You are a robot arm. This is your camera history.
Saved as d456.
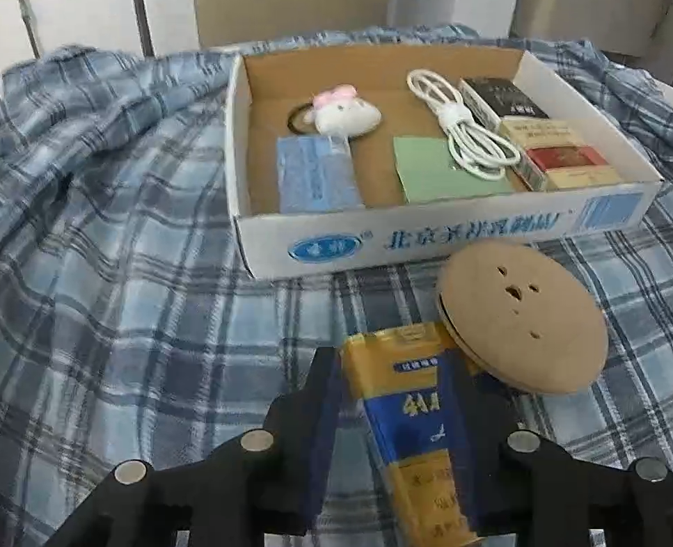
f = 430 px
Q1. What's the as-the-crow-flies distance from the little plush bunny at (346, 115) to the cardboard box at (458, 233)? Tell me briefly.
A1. Around 11.0 centimeters.

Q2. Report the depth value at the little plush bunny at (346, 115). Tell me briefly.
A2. The little plush bunny at (346, 115) sits about 25.1 centimeters away.

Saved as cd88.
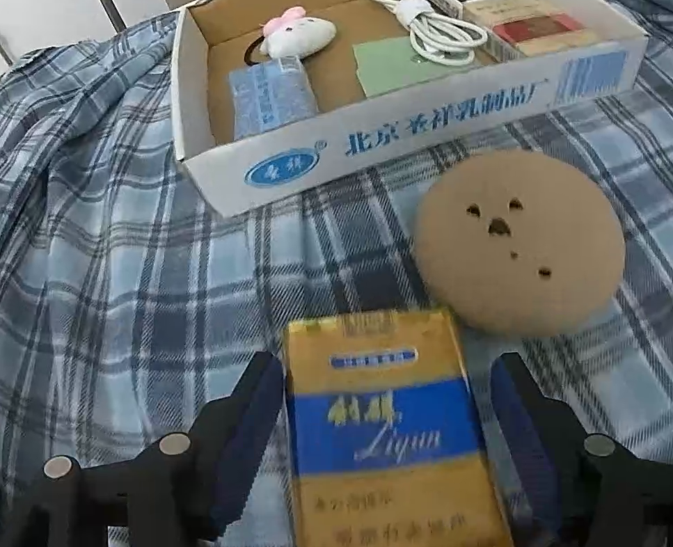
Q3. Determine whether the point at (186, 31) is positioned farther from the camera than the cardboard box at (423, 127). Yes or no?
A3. Yes.

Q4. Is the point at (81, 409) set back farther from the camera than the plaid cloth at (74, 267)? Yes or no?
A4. No.

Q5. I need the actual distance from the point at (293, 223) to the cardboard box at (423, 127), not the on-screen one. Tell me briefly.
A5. 6.9 centimeters

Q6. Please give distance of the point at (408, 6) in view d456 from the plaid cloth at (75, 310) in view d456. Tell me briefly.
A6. Just about 165.3 centimeters.

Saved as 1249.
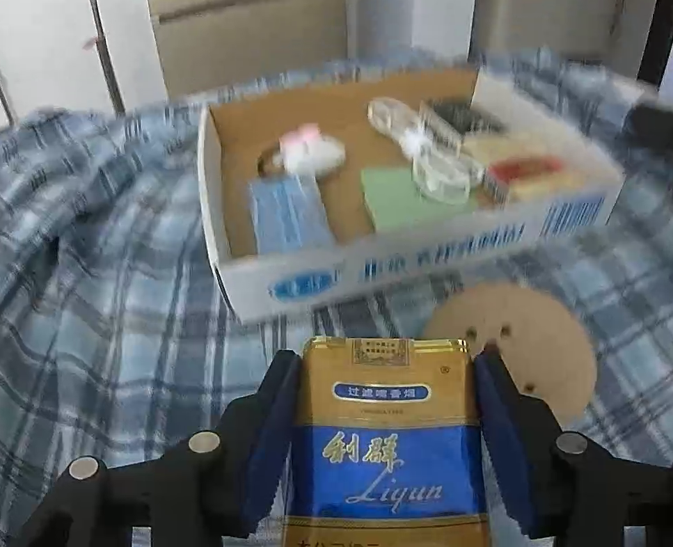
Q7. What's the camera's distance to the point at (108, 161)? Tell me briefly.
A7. The camera is 29.3 centimeters from the point at (108, 161).

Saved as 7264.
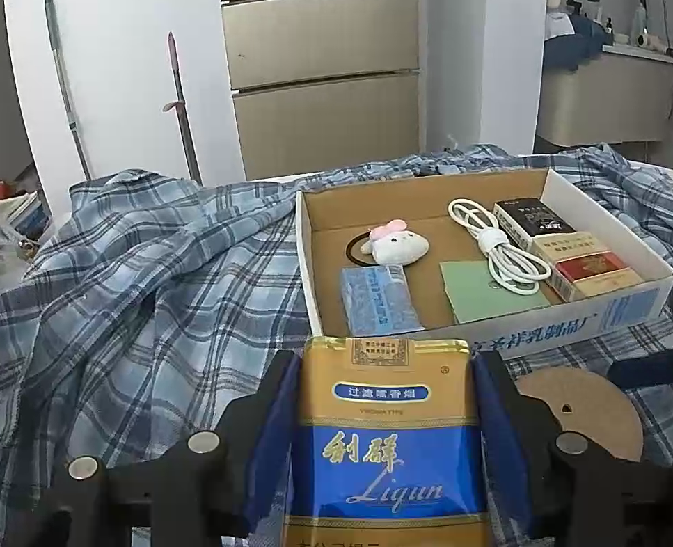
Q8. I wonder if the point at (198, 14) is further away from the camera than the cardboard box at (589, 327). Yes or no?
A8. Yes.

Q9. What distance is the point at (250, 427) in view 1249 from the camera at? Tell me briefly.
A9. Looks like 8.4 centimeters.

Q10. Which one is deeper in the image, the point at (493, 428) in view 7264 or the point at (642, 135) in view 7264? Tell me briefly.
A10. The point at (642, 135) in view 7264, by depth.

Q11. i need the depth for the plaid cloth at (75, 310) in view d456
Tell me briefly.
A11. That's 17.3 centimeters.

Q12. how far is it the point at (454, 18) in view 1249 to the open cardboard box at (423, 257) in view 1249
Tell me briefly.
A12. ~134.5 centimeters

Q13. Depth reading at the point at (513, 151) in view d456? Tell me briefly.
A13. About 24.4 centimeters from the camera.

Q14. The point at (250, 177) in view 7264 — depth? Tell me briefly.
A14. The depth is 117.8 centimeters.

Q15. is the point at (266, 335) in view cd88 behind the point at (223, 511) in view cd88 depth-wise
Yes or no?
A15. Yes.

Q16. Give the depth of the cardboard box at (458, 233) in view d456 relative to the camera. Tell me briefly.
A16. Estimated at 19.3 centimeters.

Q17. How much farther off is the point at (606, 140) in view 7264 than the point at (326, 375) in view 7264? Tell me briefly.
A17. About 130.7 centimeters.

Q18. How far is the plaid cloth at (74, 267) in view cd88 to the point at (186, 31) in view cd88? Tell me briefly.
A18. Best guess: 16.3 centimeters.

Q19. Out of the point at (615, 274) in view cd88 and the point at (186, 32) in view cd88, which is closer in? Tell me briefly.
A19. Should be the point at (615, 274) in view cd88.

